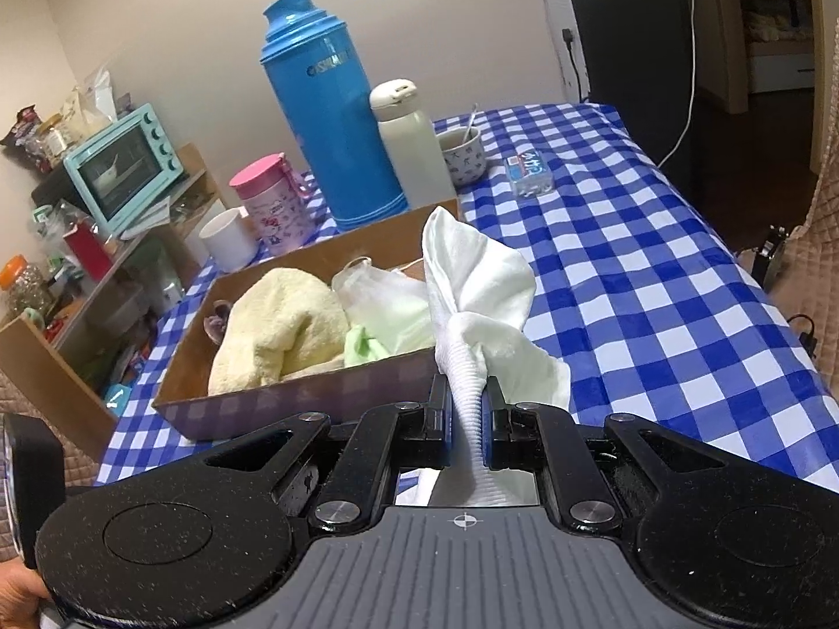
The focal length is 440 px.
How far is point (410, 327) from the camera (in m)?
0.38
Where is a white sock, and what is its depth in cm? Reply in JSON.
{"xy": [477, 299], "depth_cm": 15.6}
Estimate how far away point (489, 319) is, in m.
0.14
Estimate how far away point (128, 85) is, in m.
1.05
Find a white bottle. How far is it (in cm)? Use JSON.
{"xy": [406, 141], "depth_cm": 51.4}
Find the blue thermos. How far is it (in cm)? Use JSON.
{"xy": [326, 112], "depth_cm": 50.2}
